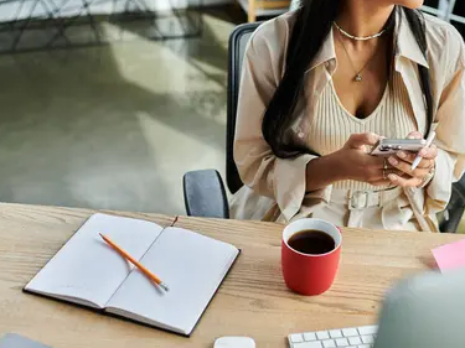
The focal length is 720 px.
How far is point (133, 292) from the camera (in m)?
1.108
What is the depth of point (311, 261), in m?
1.075
